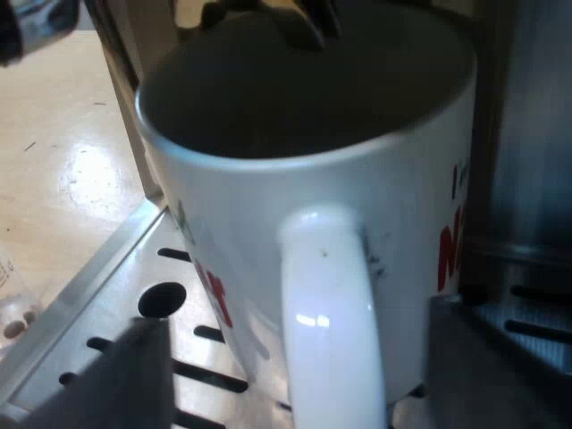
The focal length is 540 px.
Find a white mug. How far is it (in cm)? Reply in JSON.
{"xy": [310, 169], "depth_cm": 10.6}
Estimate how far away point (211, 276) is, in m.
0.142
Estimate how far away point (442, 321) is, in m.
0.111
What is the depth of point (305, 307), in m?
0.095
